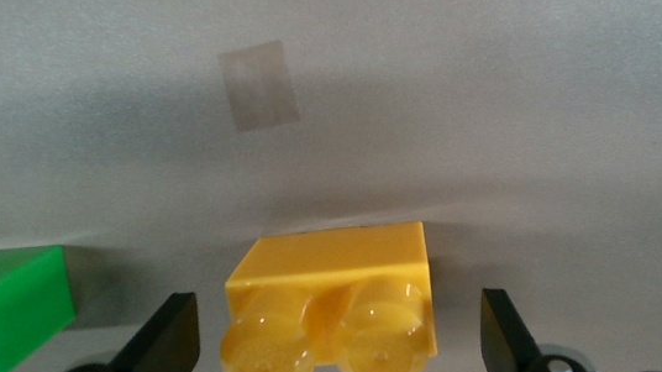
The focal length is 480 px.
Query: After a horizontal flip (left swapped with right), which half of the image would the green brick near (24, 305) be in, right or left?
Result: right
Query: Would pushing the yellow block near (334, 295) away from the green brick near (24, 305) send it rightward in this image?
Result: yes
